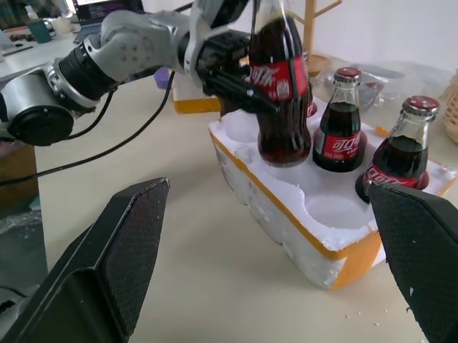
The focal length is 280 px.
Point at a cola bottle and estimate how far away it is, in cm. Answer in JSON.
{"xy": [339, 139], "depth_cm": 32.4}
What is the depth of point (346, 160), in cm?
33.5
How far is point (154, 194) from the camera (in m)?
0.088
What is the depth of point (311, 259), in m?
0.279
